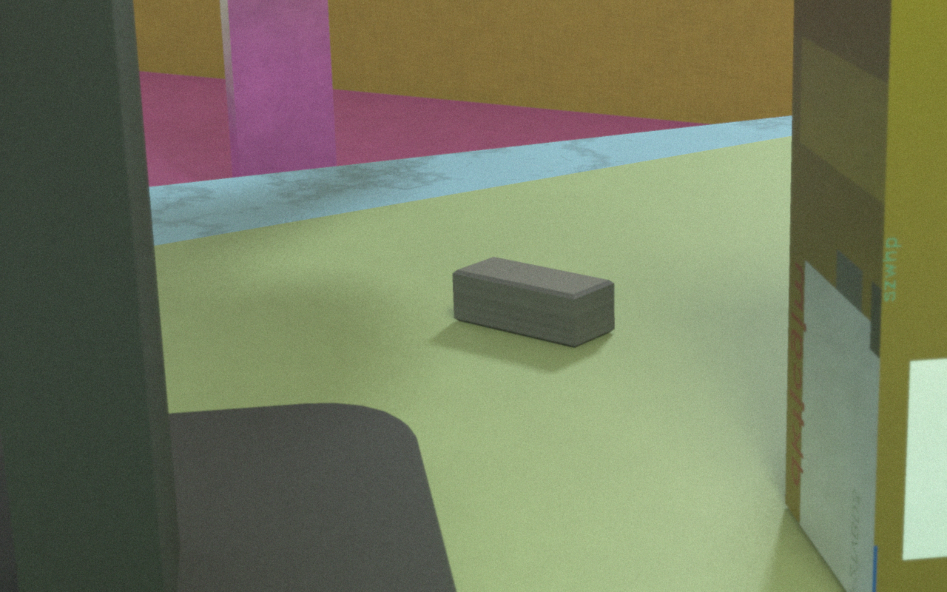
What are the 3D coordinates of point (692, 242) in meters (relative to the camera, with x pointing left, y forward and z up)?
(-0.074, 0.634, 0.018)

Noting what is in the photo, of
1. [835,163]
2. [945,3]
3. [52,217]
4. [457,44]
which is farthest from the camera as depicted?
[457,44]

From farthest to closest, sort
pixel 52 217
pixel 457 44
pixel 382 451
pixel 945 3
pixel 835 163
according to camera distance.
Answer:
pixel 457 44 → pixel 382 451 → pixel 835 163 → pixel 945 3 → pixel 52 217

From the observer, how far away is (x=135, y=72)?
13.60 inches

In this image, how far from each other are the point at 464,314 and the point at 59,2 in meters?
0.270

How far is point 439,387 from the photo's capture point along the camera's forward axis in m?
0.504

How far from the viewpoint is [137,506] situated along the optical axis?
0.325 meters

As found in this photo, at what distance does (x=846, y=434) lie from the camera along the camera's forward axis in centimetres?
37.2

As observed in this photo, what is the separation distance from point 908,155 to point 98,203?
0.143 meters

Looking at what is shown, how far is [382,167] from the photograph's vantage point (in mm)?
757

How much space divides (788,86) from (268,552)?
3.683 metres

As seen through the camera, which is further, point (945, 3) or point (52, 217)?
point (945, 3)

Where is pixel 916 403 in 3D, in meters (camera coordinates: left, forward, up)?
(-0.083, 0.351, -0.020)

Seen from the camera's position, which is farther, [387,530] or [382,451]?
[382,451]

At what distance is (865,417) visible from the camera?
358 millimetres

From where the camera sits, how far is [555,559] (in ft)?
1.310

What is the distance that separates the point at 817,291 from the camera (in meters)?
0.385

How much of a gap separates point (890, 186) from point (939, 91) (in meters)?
0.019

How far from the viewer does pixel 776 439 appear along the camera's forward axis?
46.1cm

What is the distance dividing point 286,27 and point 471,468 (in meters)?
2.993

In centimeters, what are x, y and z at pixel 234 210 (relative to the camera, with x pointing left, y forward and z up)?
(8.9, 69.8, 3.2)

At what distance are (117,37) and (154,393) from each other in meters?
0.068
